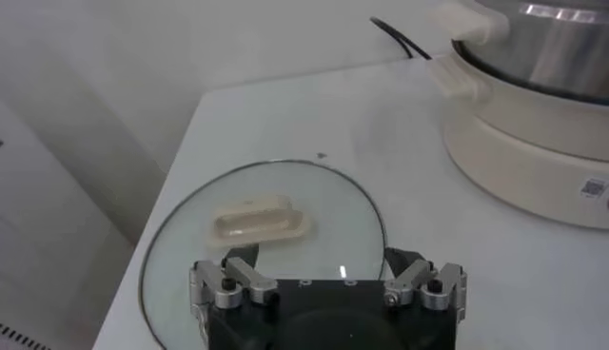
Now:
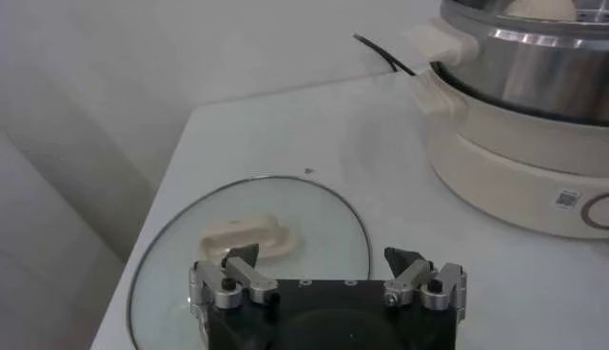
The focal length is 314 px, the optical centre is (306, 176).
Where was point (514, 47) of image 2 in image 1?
[547, 24]
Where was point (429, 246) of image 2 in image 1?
[442, 236]
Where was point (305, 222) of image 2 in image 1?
[318, 206]
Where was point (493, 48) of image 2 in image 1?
[523, 25]
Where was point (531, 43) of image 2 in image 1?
[566, 19]
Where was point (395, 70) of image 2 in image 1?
[410, 57]
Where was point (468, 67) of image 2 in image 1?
[495, 47]
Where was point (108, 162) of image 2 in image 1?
[119, 144]
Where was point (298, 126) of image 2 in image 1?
[310, 111]
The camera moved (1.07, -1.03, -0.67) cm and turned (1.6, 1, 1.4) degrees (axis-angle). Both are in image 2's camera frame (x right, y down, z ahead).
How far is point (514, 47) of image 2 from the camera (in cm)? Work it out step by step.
Match in image 1: (547, 24)
Lens distortion: small
Corrected for the turn = (547, 24) rotated by (-1.6, -1, -1.4) degrees = (532, 31)
Parallax in x = 532 − 514 = 18 px
Pixels from centre = 532 − 306 = 226 px
Depth = (focal length × move right − pixels from centre × move ahead) / parallax = (314 × 1.07 − 226 × (-0.67)) / 18 = (335.98 − (-151.42)) / 18 = 487.4 / 18 = 27.1 cm
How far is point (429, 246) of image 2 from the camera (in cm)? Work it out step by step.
Match in image 1: (442, 236)
Lens distortion: small
Corrected for the turn = (442, 236) rotated by (-1.6, -1, -1.4) degrees = (438, 241)
Parallax in x = 438 − 429 = 9 px, too small to triangulate
Depth by eye ≈ 35.9 cm
